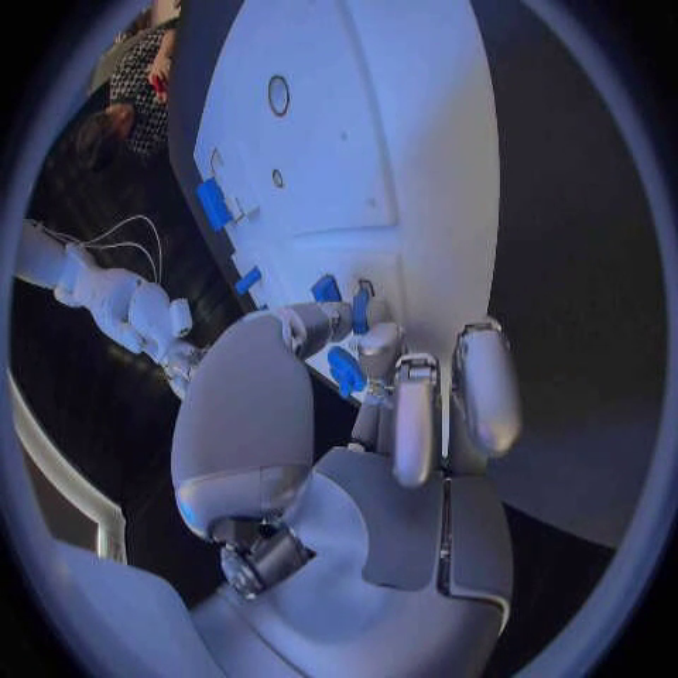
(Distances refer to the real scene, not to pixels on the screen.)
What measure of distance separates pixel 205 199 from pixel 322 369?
0.275 meters

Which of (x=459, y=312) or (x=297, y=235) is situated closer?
(x=459, y=312)

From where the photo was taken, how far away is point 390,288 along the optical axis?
0.408ft

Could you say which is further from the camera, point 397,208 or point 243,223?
point 243,223

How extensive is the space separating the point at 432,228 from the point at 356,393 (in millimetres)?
230

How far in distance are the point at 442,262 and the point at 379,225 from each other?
0.134ft

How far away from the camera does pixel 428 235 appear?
3.64 inches

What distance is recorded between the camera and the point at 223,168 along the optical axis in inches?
5.60

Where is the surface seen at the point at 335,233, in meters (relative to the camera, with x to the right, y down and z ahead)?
(-0.006, -0.062, 0.130)

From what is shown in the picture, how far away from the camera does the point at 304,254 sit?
0.548 feet

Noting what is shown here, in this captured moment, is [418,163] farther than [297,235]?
No

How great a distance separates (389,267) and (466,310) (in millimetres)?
53

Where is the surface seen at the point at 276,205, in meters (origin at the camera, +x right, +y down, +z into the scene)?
(-0.060, -0.096, 0.148)

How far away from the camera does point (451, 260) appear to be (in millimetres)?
92

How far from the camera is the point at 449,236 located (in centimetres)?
8.5

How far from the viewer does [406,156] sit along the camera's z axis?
0.075 meters

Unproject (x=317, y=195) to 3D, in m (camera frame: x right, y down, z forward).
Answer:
(-0.018, -0.077, 0.112)

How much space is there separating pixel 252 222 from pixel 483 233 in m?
0.233

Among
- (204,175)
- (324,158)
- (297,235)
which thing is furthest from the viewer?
(204,175)

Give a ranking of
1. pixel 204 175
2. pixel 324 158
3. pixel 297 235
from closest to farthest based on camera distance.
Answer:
pixel 324 158
pixel 297 235
pixel 204 175

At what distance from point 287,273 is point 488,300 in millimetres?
191

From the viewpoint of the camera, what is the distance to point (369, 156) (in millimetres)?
79

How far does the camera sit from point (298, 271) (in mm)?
189
